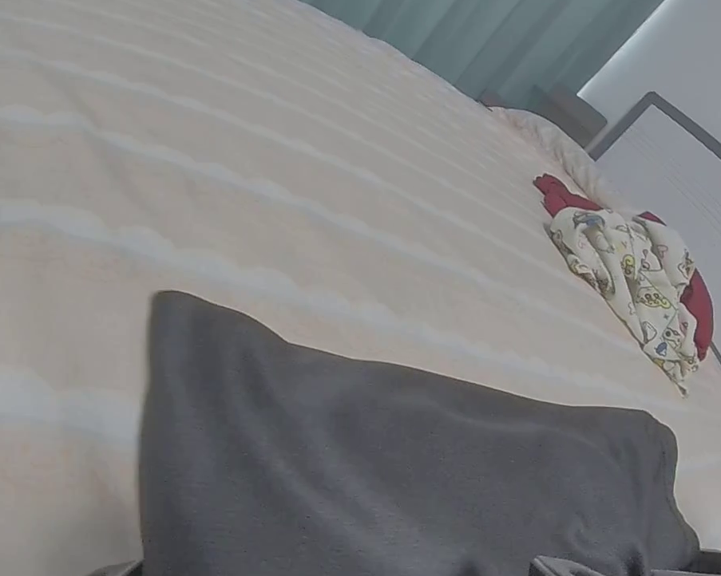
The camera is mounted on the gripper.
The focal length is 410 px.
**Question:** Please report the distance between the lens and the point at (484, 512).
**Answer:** About 0.128 m.

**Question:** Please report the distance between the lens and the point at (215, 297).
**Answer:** About 0.159 m.

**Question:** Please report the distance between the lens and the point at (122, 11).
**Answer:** About 0.345 m.

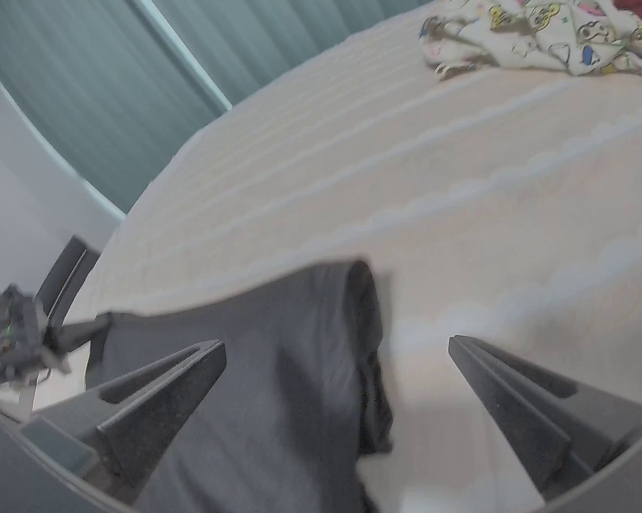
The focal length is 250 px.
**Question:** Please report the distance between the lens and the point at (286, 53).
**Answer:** About 1.082 m.

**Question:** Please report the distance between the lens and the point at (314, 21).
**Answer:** About 0.944 m.

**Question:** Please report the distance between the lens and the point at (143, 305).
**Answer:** About 0.289 m.

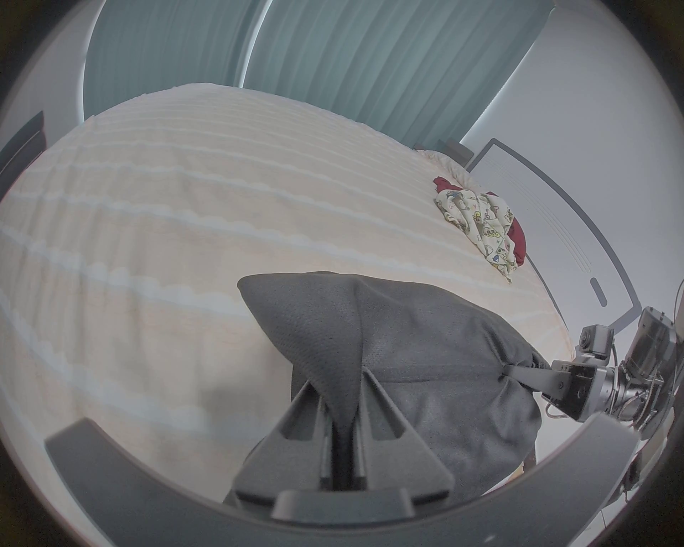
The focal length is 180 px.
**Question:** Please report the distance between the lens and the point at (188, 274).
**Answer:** About 0.114 m.

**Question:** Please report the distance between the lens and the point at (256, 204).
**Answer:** About 0.183 m.

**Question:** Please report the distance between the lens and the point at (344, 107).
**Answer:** About 1.033 m.

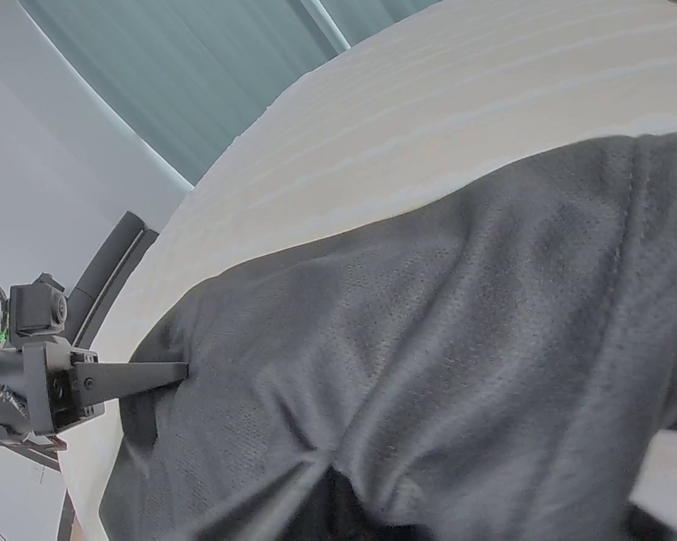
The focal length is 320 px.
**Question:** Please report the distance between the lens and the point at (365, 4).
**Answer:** About 1.162 m.

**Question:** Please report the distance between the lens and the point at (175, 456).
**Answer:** About 0.188 m.

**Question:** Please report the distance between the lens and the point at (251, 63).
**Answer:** About 1.529 m.

